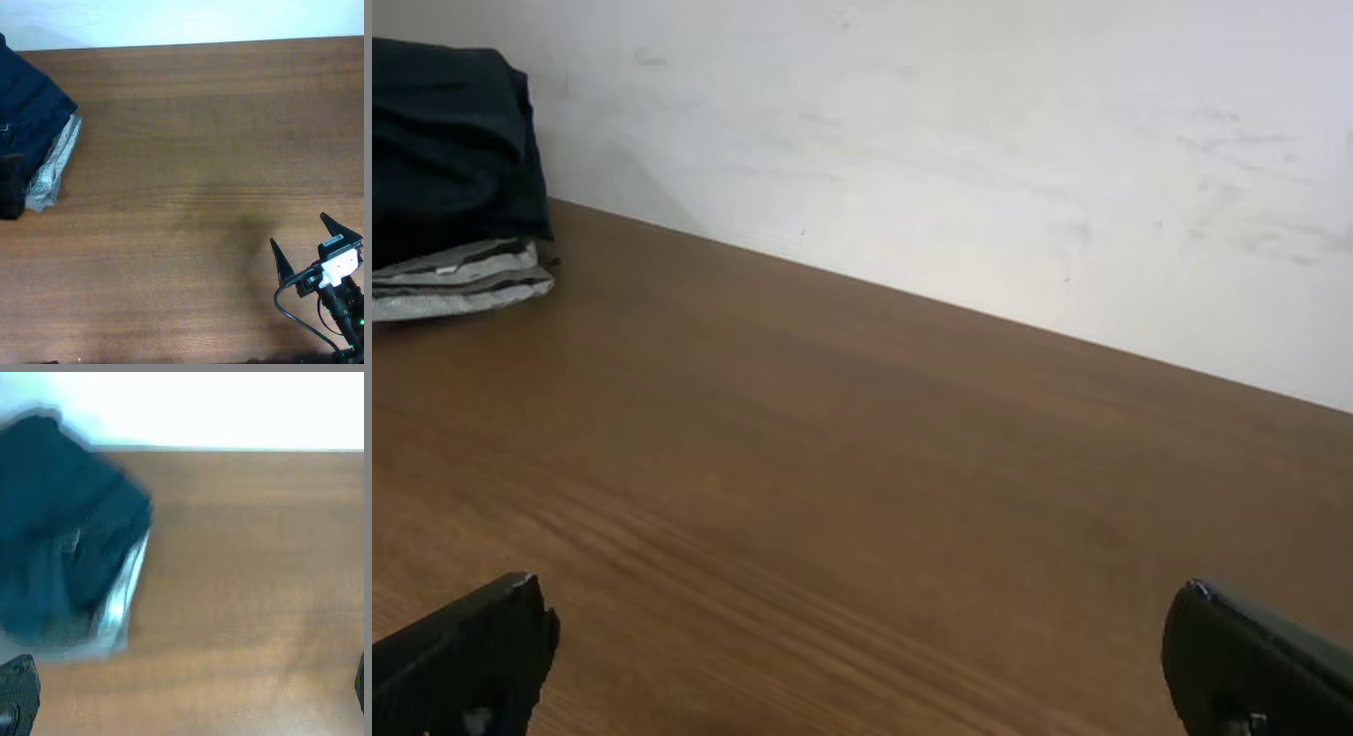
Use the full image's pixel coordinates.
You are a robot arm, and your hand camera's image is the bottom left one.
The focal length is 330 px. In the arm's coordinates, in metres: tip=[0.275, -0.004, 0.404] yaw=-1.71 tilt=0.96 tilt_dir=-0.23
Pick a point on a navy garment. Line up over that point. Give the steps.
Navy garment: at (27, 514)
Going straight down, the gripper lands at: (159, 719)
Offset right in the image ≈ -0.178 m
Offset up in the image ≈ 0.214 m
Image right, in the arm's axes = (cos(yaw), sin(yaw)) = (cos(-1.71), sin(-1.71)) = (-0.139, -0.990)
Image up, in the arm's axes = (-sin(yaw), cos(yaw)) = (0.990, -0.139)
Move = offset right × image right + offset up × image up = -0.178 × (-0.139, -0.990) + 0.214 × (0.990, -0.139) = (0.237, 0.146) m
Target = tip + move = (0.275, -0.004) + (0.237, 0.146) = (0.512, 0.142) m
Length of the move = √(0.237² + 0.146²) = 0.278 m
Lined up to begin with (within 0.02 m)? 0.278 ≥ 0.02, so no
